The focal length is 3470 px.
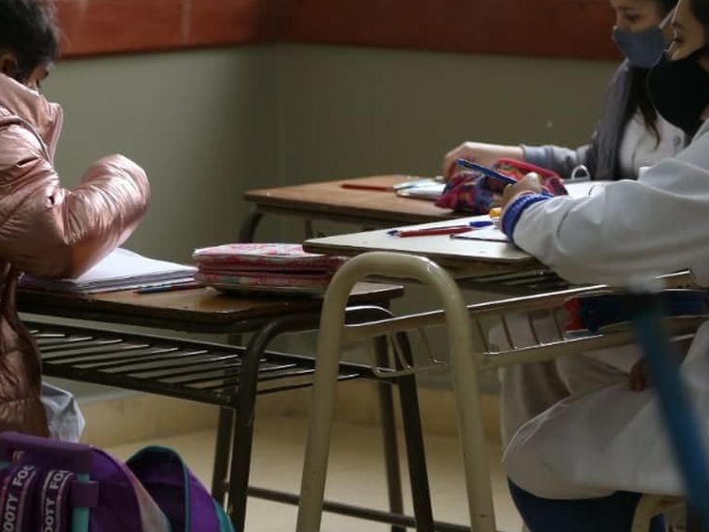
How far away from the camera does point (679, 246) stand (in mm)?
4050

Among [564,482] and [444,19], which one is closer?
[564,482]

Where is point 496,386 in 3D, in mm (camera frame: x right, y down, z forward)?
(309, 262, 7544)

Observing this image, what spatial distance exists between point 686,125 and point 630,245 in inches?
15.2

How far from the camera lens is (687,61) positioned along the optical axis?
14.1ft

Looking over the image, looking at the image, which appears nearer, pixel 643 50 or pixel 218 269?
pixel 218 269

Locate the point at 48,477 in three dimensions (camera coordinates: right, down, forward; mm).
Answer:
(-349, 240, 3955)

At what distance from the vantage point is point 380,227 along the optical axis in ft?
19.2

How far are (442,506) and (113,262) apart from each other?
207cm

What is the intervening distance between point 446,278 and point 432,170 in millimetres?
3734

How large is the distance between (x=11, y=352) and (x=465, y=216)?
1.12 meters

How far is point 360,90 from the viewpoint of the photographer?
8.09m

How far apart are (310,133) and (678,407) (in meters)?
7.17

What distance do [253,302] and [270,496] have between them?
65.3 inches

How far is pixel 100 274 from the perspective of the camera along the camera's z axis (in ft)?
15.9

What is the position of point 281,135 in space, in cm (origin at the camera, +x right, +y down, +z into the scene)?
(-18, -31, 837)

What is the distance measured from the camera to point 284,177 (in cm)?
841

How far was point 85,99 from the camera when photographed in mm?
7527

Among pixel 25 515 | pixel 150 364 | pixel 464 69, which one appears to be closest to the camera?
pixel 25 515

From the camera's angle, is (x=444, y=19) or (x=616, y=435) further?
(x=444, y=19)

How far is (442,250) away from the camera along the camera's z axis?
441 cm

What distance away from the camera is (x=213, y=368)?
16.7 feet

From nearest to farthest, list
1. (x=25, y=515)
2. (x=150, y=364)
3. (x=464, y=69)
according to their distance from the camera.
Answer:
1. (x=25, y=515)
2. (x=150, y=364)
3. (x=464, y=69)
